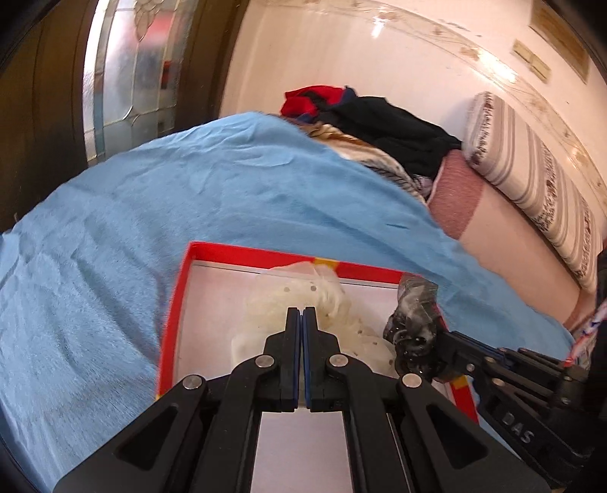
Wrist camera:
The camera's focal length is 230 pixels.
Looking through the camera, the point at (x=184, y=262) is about 172 millimeters away.
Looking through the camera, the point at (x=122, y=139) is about 508 millimeters away.
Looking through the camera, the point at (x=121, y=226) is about 197 millimeters away.
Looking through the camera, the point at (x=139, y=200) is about 233 millimeters away.
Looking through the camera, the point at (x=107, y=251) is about 172 millimeters away.
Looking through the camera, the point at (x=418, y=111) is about 594 millimeters away.
